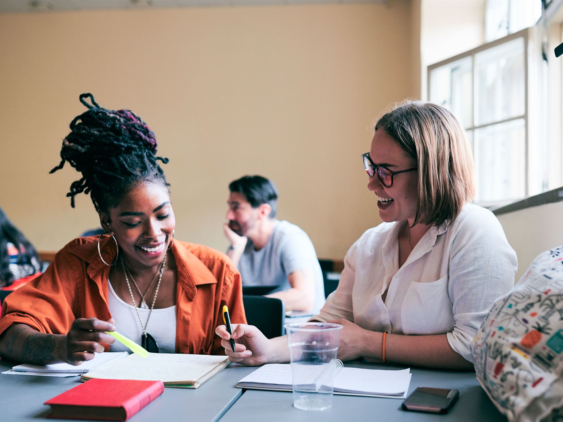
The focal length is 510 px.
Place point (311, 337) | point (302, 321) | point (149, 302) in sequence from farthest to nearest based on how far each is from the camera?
point (302, 321)
point (149, 302)
point (311, 337)

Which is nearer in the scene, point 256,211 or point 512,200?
point 512,200

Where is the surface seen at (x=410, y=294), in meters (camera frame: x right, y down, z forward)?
(0.36, 0.23, 1.40)

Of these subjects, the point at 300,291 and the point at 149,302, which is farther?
the point at 300,291

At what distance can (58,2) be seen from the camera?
4833 millimetres

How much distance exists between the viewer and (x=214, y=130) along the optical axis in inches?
191

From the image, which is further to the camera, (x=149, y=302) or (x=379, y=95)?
(x=379, y=95)

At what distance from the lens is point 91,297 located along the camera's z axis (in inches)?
64.6

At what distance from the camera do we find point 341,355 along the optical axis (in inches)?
52.7

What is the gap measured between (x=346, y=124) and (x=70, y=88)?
274 centimetres

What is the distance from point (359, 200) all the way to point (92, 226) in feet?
8.46

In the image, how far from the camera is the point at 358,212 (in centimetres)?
467

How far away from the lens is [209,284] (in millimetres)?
1660

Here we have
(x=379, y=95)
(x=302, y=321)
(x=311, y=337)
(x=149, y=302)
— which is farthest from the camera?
(x=379, y=95)

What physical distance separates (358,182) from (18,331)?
3.62m

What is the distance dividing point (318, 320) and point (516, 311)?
0.81 m

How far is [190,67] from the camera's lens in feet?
16.0

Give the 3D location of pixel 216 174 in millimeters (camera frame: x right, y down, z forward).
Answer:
(-622, -344, 4836)

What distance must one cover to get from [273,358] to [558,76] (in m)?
2.15

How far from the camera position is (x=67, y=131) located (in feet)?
16.6

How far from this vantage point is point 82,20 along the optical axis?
498 centimetres

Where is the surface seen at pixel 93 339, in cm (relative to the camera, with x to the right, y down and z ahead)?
(-46, 32, 126)

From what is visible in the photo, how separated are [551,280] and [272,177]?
399 cm
